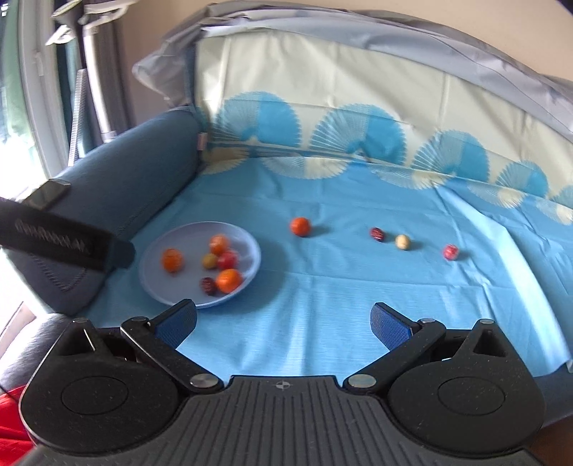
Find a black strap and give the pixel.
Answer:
(60, 238)

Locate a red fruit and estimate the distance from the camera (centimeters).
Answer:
(451, 252), 43.5 centimeters

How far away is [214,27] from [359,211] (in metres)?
0.668

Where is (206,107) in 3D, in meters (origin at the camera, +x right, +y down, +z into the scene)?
(-0.236, -0.400, 0.712)

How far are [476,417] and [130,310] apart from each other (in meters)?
0.424

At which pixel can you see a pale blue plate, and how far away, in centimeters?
(158, 283), 38.7 centimeters

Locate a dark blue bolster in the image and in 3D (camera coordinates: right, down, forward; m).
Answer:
(118, 179), at (-0.328, -0.121, 0.448)

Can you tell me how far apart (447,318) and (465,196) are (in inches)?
17.10

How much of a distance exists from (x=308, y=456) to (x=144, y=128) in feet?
2.408

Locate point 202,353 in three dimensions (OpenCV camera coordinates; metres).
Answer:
(-0.106, 0.147, 0.317)

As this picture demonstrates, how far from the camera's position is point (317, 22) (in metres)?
0.528

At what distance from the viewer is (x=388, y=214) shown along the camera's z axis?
558 millimetres

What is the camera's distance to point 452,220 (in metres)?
0.535

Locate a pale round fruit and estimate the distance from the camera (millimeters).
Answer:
(402, 242), 464 millimeters

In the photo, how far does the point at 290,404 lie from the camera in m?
0.050

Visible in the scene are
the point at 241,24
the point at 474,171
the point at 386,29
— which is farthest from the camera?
the point at 474,171

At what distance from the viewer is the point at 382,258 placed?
1.492ft

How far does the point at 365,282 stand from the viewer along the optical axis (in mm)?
413

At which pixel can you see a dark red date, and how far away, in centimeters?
(377, 234), 48.8 centimeters

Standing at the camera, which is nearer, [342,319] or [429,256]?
[342,319]

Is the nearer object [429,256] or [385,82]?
[429,256]

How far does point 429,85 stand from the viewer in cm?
57.0

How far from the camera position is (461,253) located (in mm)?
455
